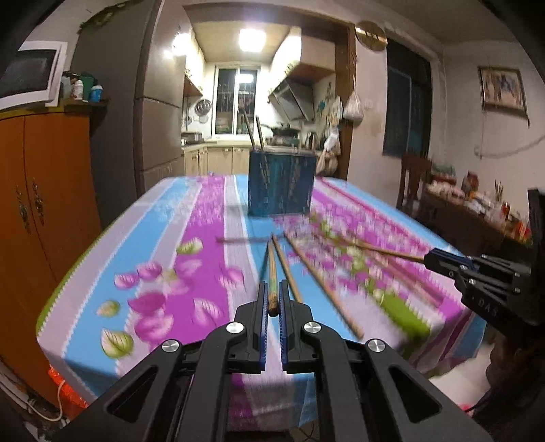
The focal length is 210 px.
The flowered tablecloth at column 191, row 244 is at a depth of 32.5 cm.
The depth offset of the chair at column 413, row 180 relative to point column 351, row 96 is 39.8 cm.
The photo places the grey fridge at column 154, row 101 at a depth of 75.0 cm.
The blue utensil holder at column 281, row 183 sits 41.6 cm from the camera.
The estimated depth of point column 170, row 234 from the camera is 35.0 cm.
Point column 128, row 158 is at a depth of 75.9 cm.
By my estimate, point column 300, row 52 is 137.7 cm from the camera.
